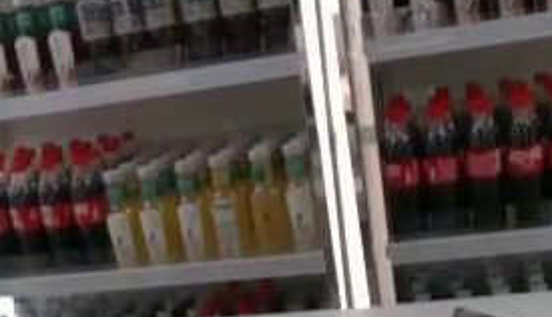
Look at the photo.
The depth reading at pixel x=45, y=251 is 1.35 m.
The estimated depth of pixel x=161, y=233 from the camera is 1.27 m.
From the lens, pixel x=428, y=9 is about 1.15 m away.
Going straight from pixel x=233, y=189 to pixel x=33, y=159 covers 0.55 m.
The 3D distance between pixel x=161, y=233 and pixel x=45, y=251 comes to 0.27 m.
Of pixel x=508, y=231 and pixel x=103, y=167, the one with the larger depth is pixel x=103, y=167.
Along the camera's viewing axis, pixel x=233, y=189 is 1.24 m out.
